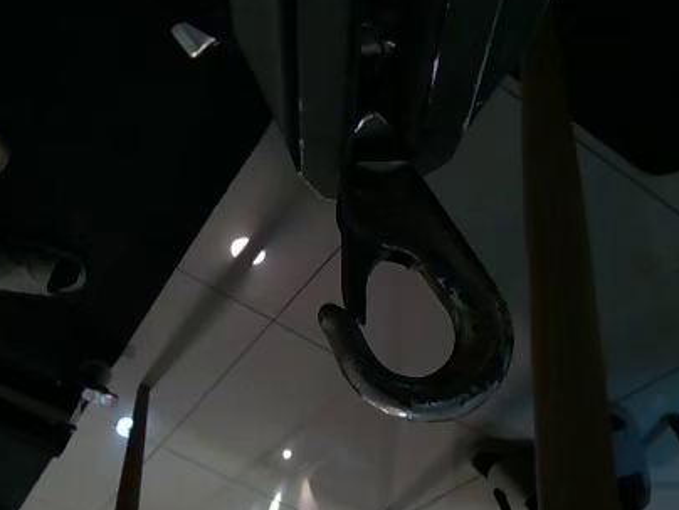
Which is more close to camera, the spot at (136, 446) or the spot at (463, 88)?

the spot at (463, 88)

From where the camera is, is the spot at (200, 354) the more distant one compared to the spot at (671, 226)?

yes

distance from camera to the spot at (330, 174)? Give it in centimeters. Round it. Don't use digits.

nine centimetres

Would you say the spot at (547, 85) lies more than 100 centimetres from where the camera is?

no

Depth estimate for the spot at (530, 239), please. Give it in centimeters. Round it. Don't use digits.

fifty-five centimetres

